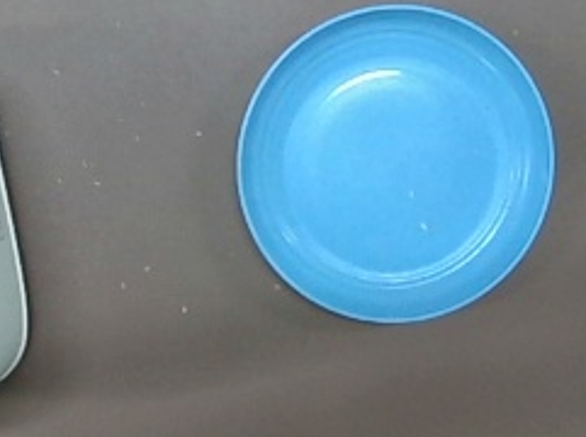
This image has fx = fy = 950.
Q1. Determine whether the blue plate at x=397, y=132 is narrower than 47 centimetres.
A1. Yep

